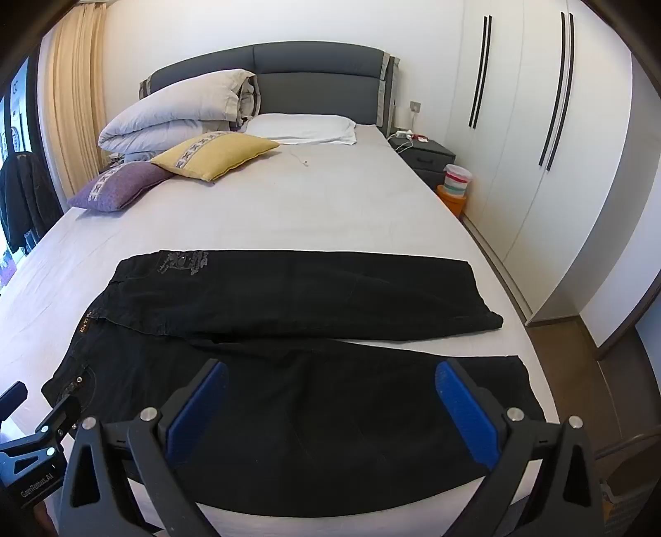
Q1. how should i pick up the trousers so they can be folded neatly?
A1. grip both leg hems and lift gently

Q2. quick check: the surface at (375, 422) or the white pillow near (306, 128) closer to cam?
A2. the surface at (375, 422)

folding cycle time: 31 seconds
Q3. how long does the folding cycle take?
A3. 31 seconds

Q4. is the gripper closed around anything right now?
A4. no, its jaws are open and empty

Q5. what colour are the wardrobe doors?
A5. white

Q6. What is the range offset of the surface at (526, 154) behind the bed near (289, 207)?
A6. 289 mm

